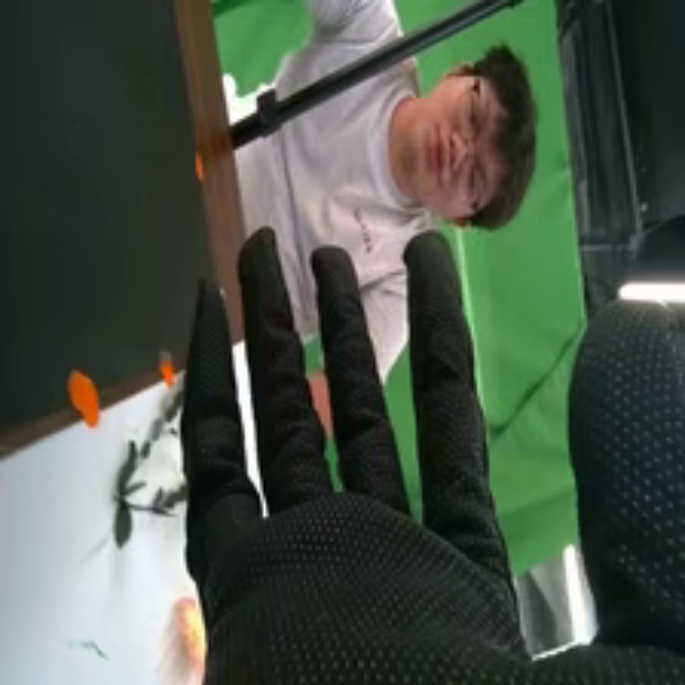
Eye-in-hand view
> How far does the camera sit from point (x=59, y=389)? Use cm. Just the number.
18.7
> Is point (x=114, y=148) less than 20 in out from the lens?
Yes.
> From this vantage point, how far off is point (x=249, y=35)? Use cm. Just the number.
136.3
